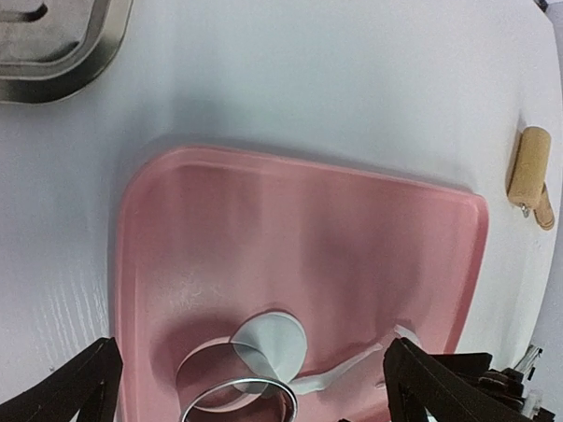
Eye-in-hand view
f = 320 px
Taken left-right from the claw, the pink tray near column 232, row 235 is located 1.3 centimeters left.
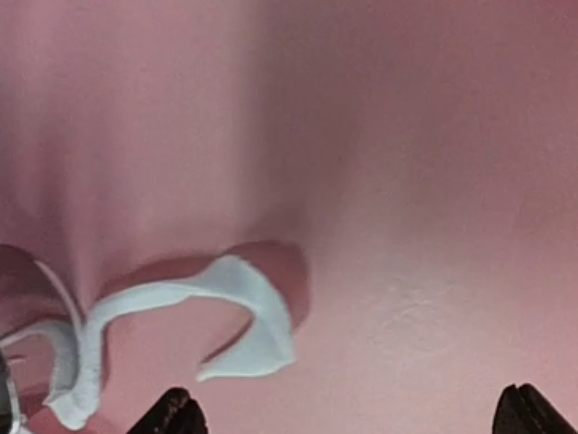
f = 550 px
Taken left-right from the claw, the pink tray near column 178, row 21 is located 4.7 centimeters left.
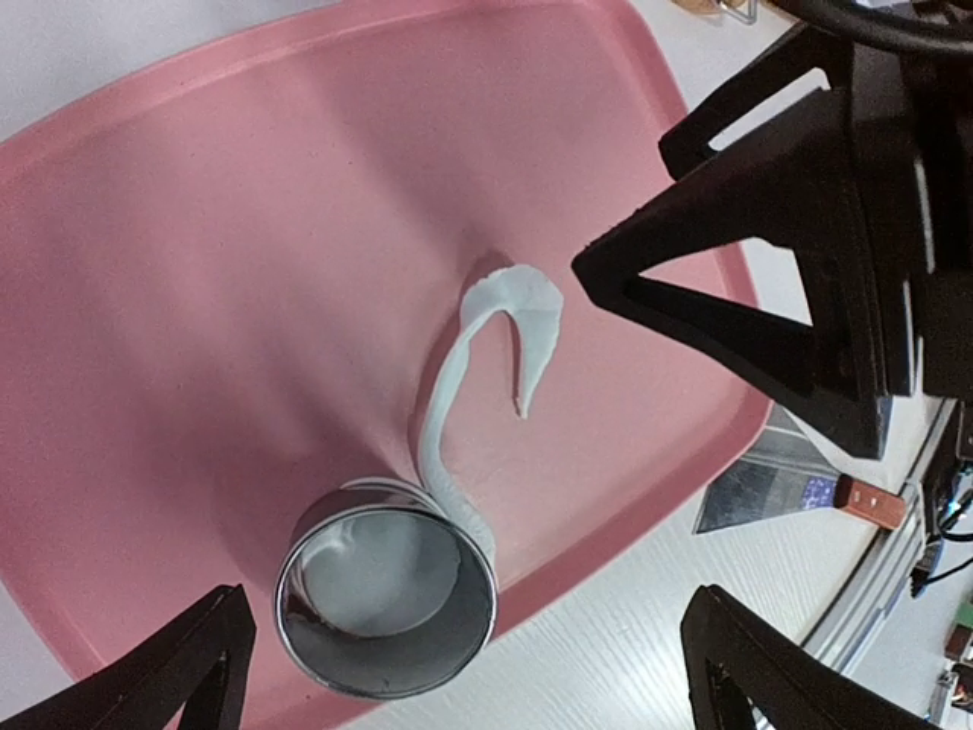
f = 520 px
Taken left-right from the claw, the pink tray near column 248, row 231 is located 6.9 centimeters left.
